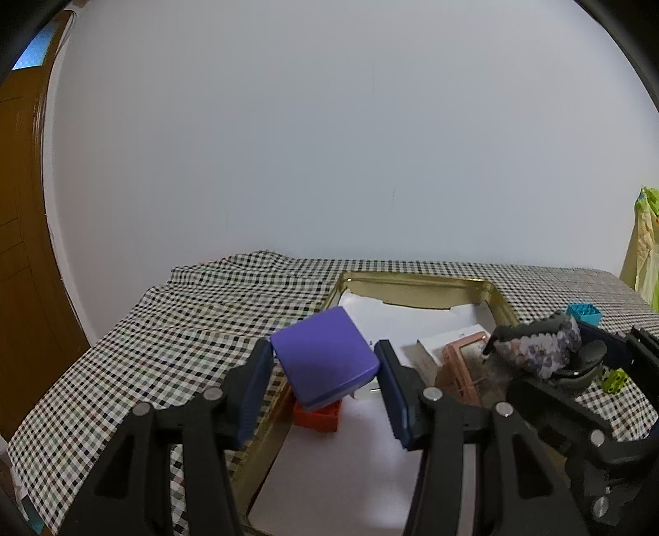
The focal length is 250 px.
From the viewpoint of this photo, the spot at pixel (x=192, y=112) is 39.5 centimetres away.
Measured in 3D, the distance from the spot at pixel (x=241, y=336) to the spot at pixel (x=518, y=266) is 57.4 centimetres.
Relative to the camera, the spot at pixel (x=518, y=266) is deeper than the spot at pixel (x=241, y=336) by 13.5 centimetres.
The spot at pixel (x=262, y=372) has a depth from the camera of 10.3 centimetres.
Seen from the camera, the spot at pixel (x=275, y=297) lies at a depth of 40.8 centimetres.
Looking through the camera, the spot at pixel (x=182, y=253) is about 55.7 centimetres away.
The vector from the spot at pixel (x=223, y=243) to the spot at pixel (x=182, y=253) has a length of 13.3 centimetres.
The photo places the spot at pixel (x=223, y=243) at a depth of 53.4 centimetres.
